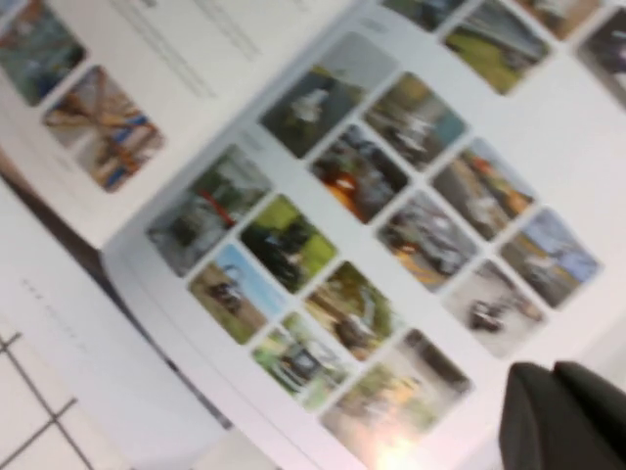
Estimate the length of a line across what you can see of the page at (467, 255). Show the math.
Actual span ≈ 18.2 cm
Edges: (290, 73), (565, 357)
Span in the image = √((565 - 290)² + (357 - 73)²) = 395 px
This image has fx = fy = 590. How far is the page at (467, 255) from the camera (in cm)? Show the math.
Depth = focal length × actual span / span in the image = 590 × 18.2 / 395 = 27.2 cm
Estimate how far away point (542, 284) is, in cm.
25.9
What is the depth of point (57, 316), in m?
0.305
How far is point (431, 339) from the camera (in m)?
0.259
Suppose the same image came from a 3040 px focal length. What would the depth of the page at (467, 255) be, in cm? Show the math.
Depth = focal length × actual span / span in the image = 3040 × 18.2 / 395 = 140.1 cm
